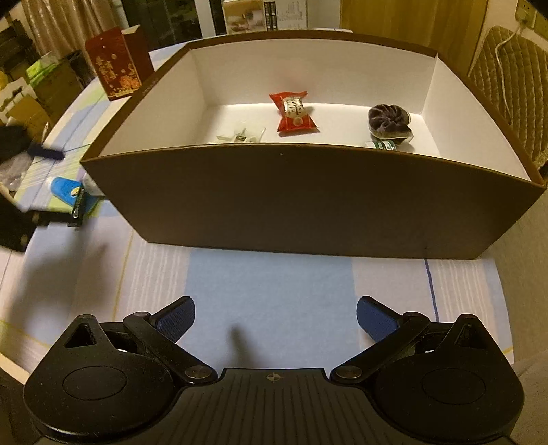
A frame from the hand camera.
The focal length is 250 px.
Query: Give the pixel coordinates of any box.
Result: x=308, y=202
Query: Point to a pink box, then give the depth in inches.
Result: can't see any pink box
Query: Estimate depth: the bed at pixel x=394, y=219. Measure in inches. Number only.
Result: not found
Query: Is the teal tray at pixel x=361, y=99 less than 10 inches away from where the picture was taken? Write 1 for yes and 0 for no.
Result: no teal tray in view
